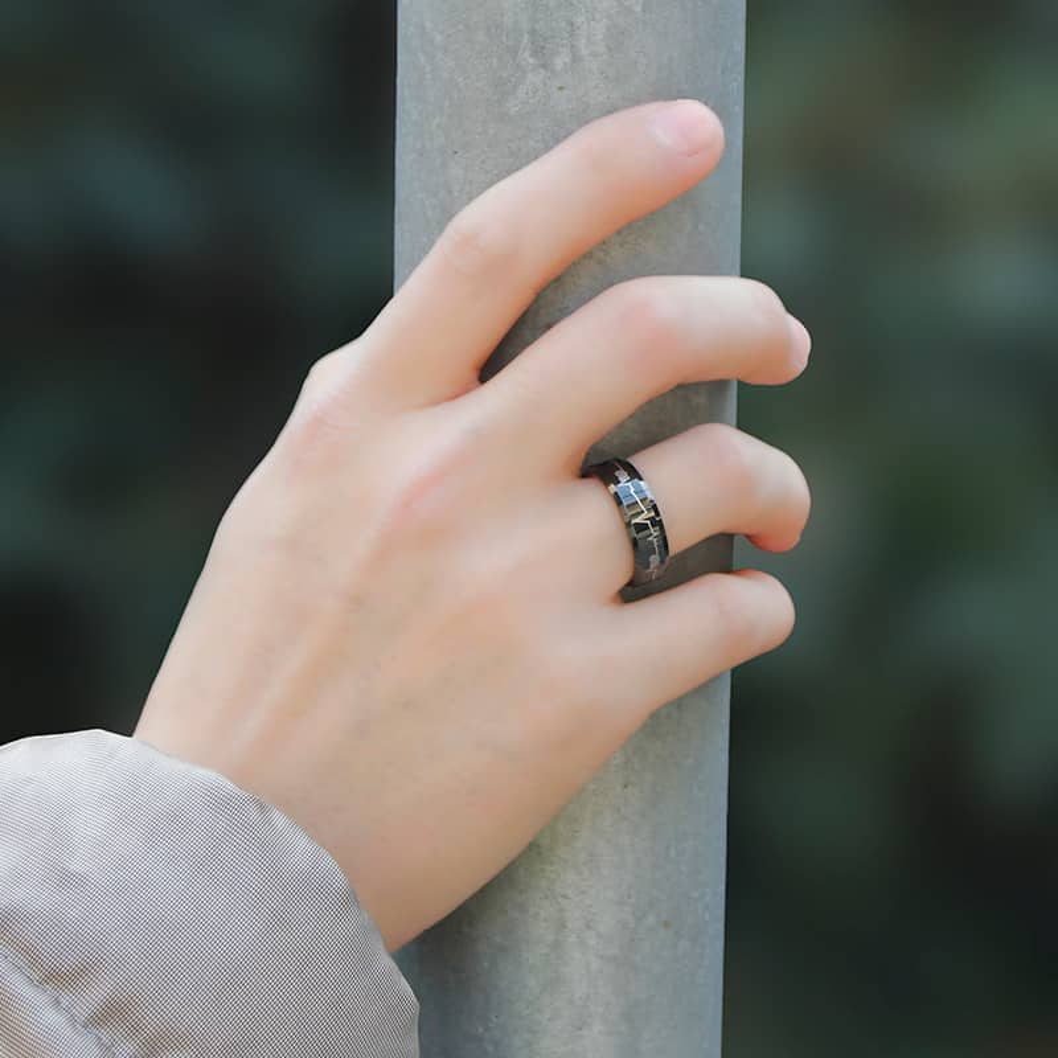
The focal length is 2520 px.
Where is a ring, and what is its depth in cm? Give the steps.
Location: (636, 517)
Edges: (612, 459), (660, 575)
Size in pixels = √((660 - 612)² + (575 - 459)²) = 126 px
Real size ≈ 2.0 cm
Depth = focal length × real size / size in pixels = 2520 × 2.0 / 126 = 40.0 cm
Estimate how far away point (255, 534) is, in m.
0.42
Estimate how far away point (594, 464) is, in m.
0.41
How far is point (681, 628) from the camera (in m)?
0.40
